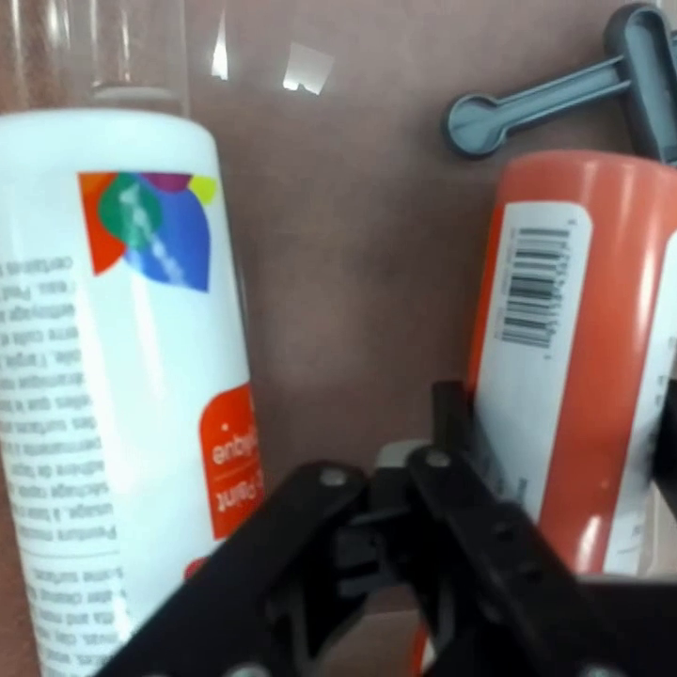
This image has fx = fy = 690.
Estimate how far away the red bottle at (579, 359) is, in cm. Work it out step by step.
Actual size ≈ 4.3 cm
Edges: (474, 338), (668, 378)
Size in the image = sqrt((668 - 474)^2 + (378 - 338)^2) = 198 px
Distance = focal length * actual size / size in the image = 690 * 4.3 / 198 = 15.0 cm
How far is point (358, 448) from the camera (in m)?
0.19
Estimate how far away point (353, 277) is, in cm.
18.7
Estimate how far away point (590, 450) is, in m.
0.14
